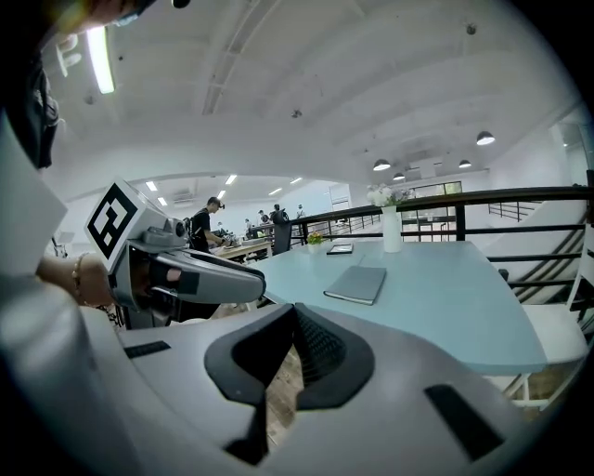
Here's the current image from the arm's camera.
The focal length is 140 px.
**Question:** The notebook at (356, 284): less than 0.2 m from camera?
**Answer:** no

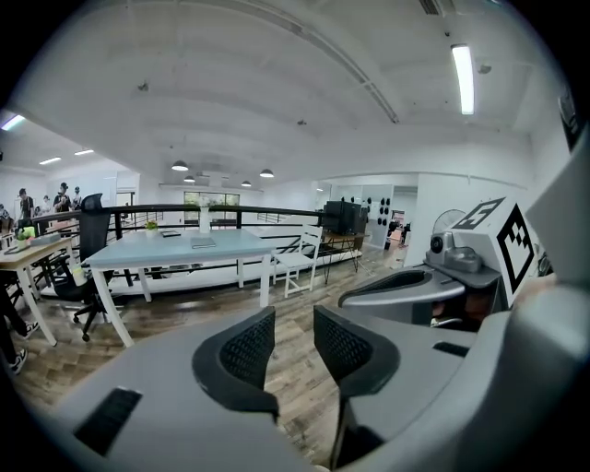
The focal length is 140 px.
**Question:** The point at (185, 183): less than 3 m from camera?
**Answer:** no

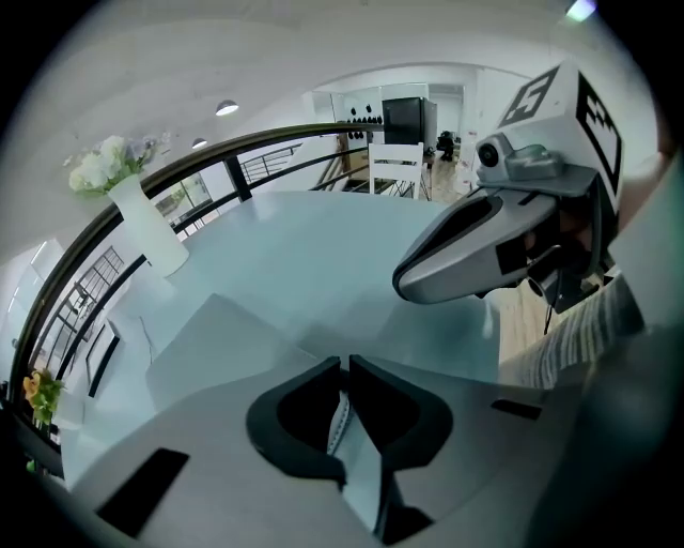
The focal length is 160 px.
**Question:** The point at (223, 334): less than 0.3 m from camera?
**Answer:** yes

